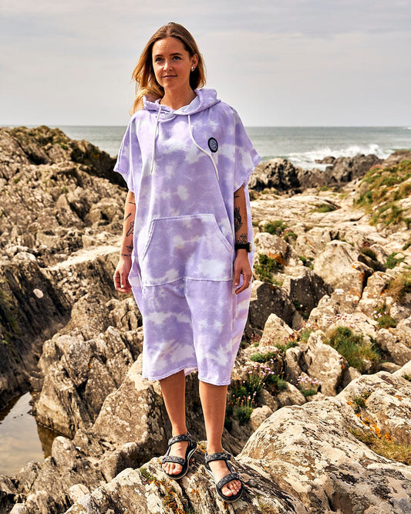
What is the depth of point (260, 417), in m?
6.203
